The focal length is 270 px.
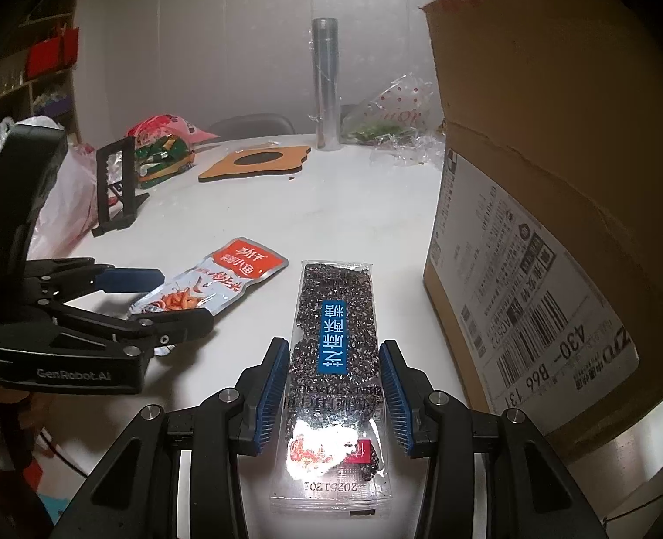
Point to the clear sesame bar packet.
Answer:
(334,365)

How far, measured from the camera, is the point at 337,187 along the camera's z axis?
34.8 centimetres

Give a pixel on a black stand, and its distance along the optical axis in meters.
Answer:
[116,185], 0.305 meters

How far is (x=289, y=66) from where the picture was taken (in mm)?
906

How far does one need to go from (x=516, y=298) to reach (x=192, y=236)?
11.16 inches

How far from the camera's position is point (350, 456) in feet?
0.28

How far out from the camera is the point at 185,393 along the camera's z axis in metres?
0.12

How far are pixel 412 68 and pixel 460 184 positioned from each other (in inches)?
44.68

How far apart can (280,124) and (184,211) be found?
741 mm

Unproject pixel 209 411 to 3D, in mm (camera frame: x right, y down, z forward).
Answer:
(-36, 42, 66)

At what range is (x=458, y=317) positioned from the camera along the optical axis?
127 millimetres

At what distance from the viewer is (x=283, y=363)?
0.344 ft

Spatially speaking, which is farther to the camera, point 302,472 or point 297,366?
point 297,366

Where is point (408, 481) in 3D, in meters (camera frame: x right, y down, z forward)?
(0.035, 0.094, 0.088)

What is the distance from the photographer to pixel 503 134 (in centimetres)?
7.1

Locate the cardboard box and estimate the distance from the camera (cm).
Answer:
(548, 242), 5.8 cm

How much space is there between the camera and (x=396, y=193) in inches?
12.95

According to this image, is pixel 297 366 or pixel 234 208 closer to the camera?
pixel 297 366

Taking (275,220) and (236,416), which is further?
(275,220)
